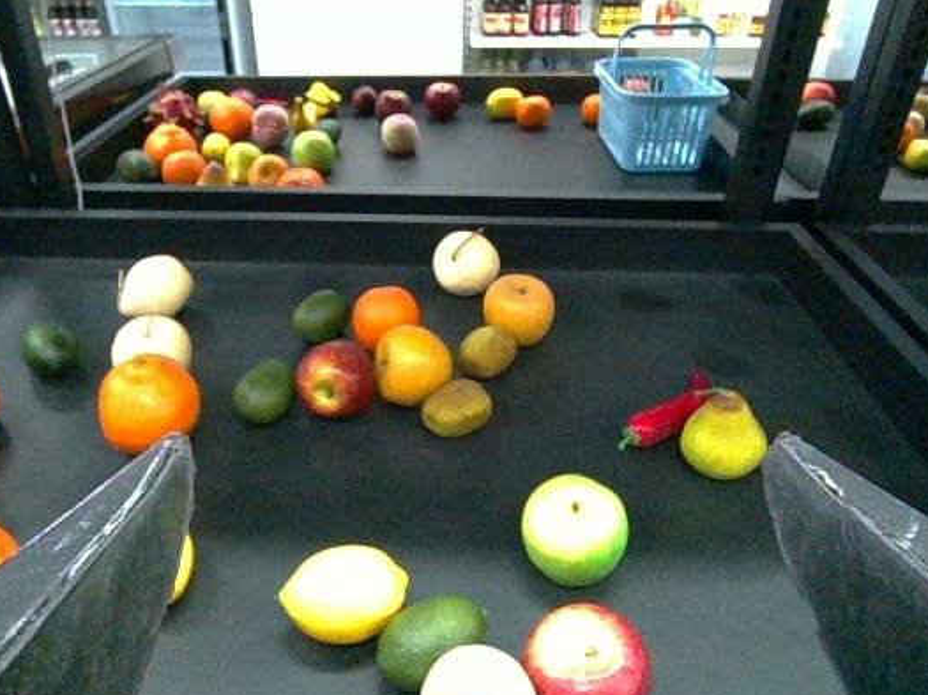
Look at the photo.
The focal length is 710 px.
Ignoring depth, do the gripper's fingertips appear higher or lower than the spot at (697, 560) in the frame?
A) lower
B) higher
B) higher
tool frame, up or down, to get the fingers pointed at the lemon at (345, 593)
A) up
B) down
B) down
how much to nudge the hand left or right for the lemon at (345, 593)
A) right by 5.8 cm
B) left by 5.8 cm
B) left by 5.8 cm
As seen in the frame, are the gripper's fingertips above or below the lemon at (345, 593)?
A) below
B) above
B) above
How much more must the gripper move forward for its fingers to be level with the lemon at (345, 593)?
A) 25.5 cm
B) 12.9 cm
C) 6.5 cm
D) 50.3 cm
A) 25.5 cm
